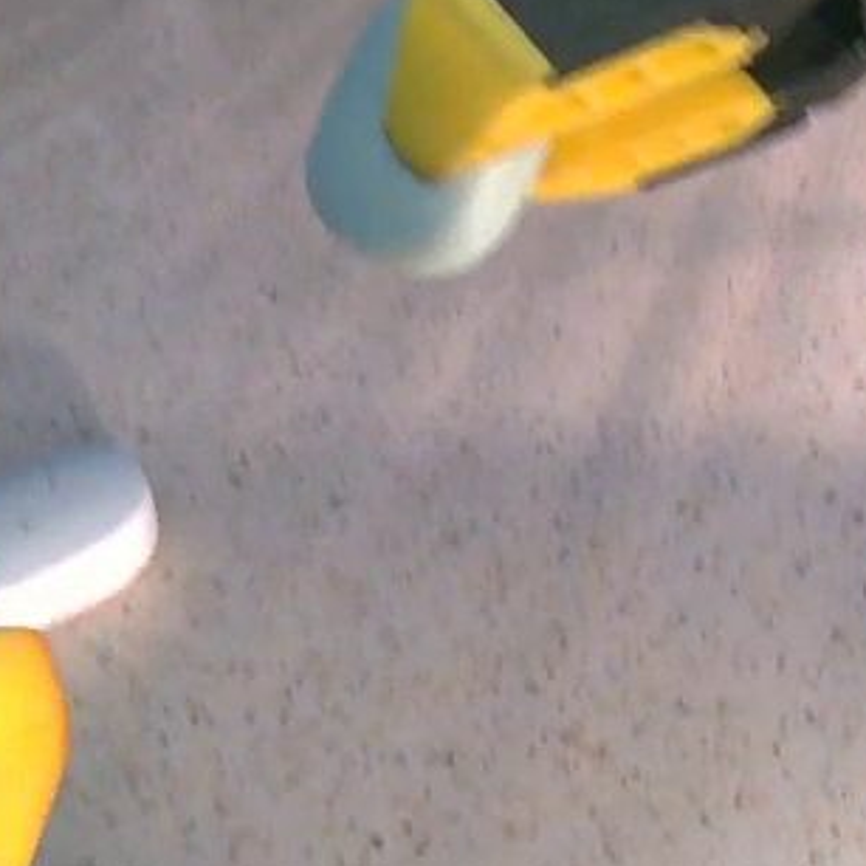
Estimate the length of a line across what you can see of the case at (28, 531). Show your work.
Actual size: about 4.2 cm
Opposite edges: (6, 475), (64, 622)
Size in the image = sqrt((64 - 6)^2 + (622 - 475)^2) = 158 px
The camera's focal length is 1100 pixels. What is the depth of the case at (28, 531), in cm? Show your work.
Distance = focal length * actual size / size in the image = 1100 * 4.2 / 158 = 29.2 cm
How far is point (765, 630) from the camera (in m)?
0.287
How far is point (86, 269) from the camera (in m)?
0.399
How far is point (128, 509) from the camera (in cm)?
28.5
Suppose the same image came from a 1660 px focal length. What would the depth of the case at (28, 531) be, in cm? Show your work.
Distance = focal length * actual size / size in the image = 1660 * 4.2 / 158 = 44.1 cm
